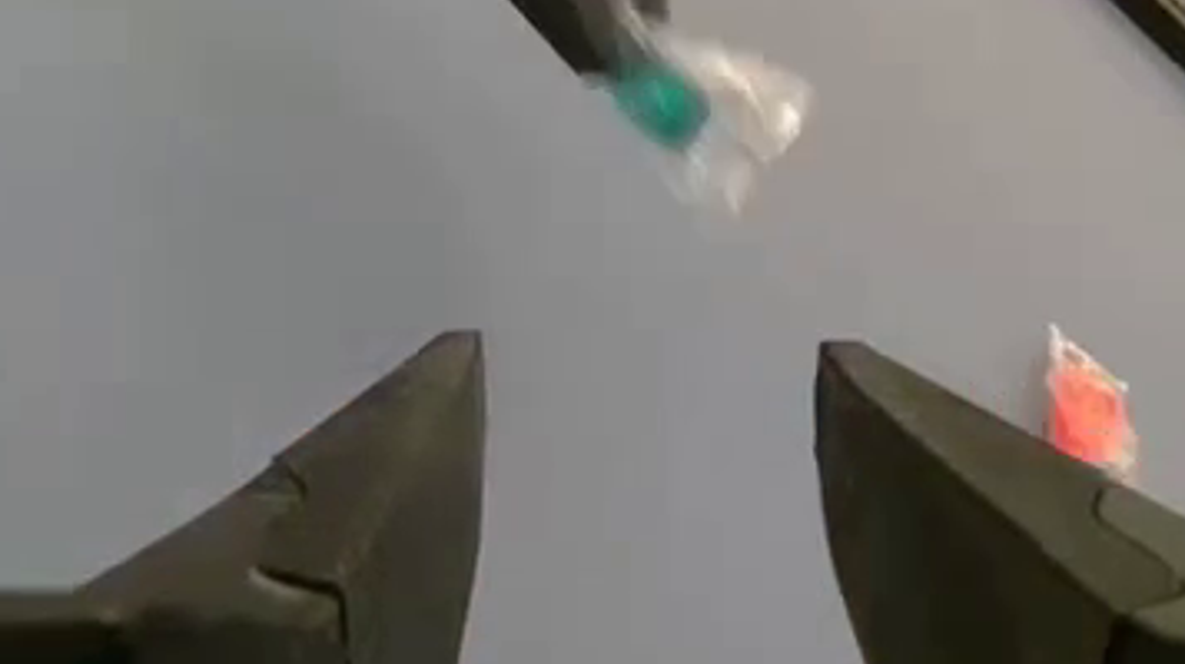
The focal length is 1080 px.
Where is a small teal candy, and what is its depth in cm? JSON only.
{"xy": [658, 97], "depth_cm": 26.0}
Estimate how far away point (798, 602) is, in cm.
31.0
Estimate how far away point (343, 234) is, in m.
0.350
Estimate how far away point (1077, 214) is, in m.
0.465
